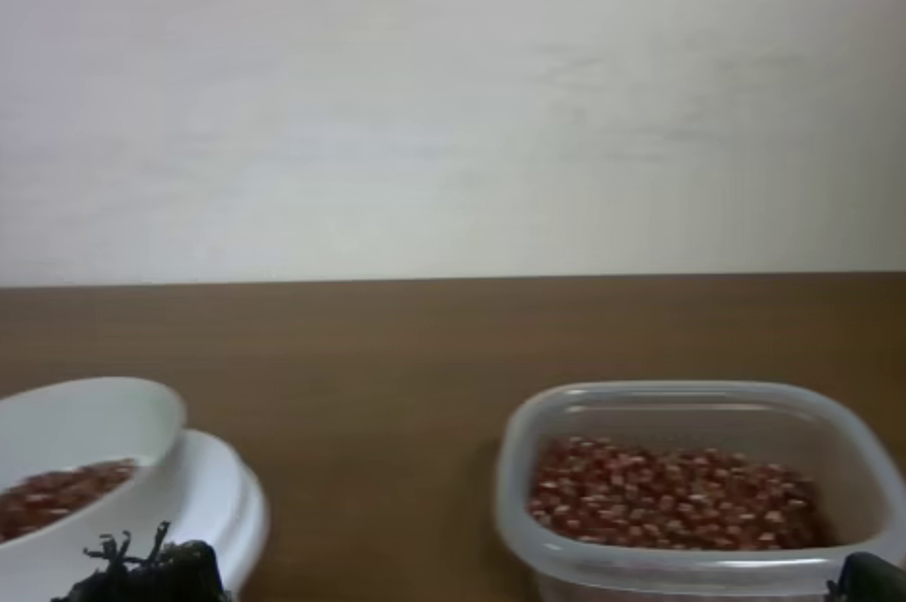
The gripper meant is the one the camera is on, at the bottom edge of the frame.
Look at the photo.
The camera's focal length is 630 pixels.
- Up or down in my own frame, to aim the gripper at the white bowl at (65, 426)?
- down
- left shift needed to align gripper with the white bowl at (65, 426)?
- yes
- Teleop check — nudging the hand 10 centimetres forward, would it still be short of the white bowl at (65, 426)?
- yes
